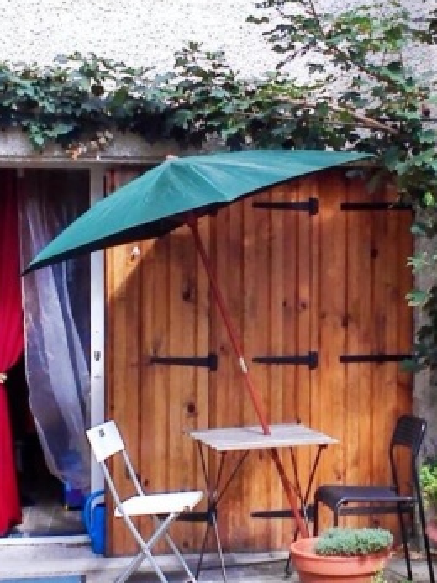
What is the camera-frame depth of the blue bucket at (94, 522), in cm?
473.4
